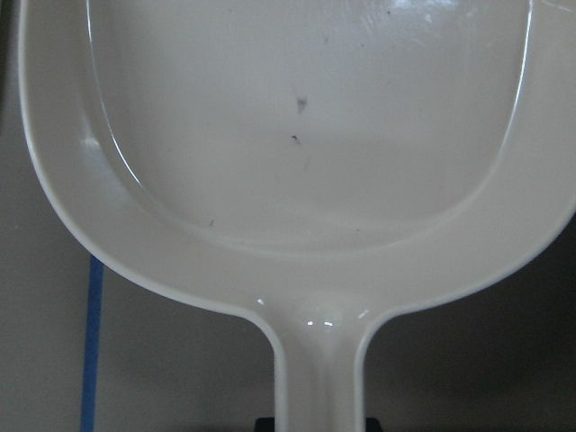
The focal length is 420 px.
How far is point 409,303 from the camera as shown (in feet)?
0.51

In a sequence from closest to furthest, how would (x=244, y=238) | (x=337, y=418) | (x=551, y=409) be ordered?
1. (x=337, y=418)
2. (x=244, y=238)
3. (x=551, y=409)

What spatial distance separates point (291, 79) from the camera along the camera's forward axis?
7.68 inches

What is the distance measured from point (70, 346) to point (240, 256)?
19.2 cm

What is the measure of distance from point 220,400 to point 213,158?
0.602 feet

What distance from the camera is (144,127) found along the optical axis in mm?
198

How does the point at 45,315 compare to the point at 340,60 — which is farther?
the point at 45,315

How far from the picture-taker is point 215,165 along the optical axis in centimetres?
19.7

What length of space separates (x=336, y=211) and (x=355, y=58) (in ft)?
0.24

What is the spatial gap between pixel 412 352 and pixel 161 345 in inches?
6.90

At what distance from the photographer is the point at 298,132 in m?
0.20

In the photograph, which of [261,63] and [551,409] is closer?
[261,63]

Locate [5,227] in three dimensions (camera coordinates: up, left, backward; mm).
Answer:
(-6, 206, -304)

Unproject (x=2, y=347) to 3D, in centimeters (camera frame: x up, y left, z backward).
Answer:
(-9.4, 20.8, -30.2)

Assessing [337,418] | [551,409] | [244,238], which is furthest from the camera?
[551,409]

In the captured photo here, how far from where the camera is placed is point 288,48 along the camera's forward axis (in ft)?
0.64

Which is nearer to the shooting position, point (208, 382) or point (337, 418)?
point (337, 418)

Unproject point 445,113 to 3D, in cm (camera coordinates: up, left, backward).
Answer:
(4.8, -7.3, -19.4)

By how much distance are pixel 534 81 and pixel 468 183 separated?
0.05m

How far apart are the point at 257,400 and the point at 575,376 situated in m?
0.22

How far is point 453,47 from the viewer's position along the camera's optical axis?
7.59 inches

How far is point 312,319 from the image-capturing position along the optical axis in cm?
16.0

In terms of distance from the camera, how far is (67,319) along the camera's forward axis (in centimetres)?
30.0
